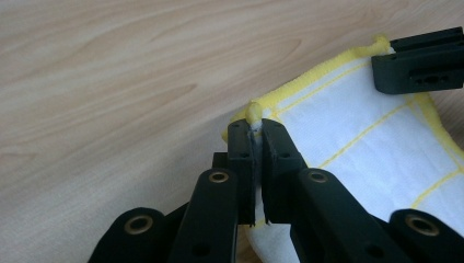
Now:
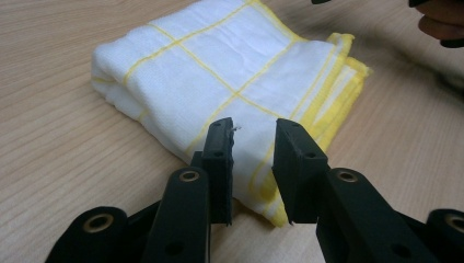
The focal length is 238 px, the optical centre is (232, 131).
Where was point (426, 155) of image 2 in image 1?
out of view
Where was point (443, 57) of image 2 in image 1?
out of view
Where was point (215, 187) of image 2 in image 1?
on the gripper
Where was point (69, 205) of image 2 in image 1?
out of view
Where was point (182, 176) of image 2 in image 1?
on the gripper
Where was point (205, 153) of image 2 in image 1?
on the gripper
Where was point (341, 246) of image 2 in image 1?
on the gripper
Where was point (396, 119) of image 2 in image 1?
out of view
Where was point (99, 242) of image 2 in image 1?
on the gripper
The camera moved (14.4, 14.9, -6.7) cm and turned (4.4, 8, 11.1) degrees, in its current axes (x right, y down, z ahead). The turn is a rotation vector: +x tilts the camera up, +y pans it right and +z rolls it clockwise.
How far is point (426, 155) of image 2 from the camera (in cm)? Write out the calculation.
Same point in image 1: out of view, so can't triangulate
Depth ≈ 17.2 cm
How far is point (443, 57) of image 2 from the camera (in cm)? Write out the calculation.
Same point in image 1: out of view, so can't triangulate
Depth ≈ 26.4 cm
